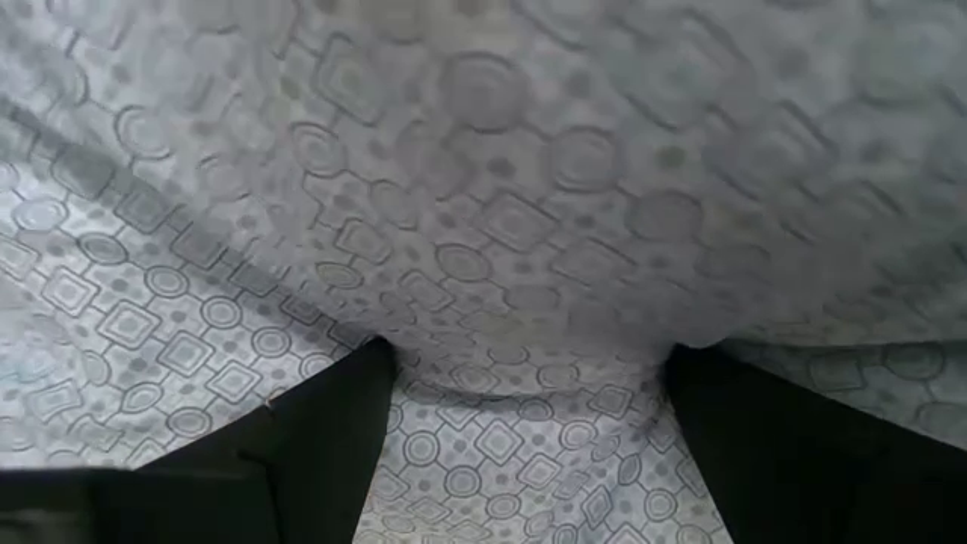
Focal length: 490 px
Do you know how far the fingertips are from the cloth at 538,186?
5.0 centimeters
